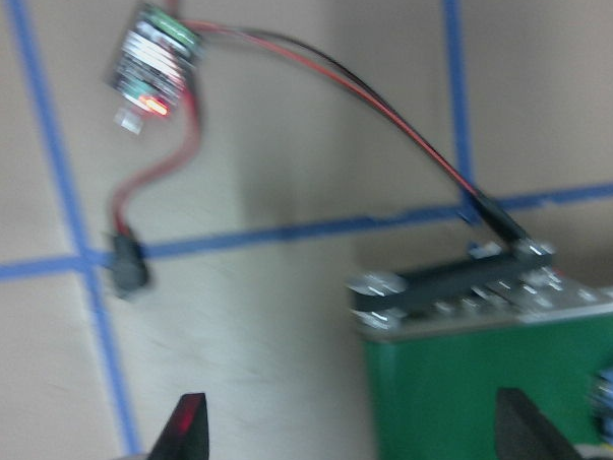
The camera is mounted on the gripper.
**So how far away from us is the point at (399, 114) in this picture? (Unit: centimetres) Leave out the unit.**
27.4

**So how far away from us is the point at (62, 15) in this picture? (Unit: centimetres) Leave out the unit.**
25.3

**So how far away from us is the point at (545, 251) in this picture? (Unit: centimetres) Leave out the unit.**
27.6

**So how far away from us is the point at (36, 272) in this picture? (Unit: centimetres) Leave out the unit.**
27.6

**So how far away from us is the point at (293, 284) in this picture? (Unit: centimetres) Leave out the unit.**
28.6

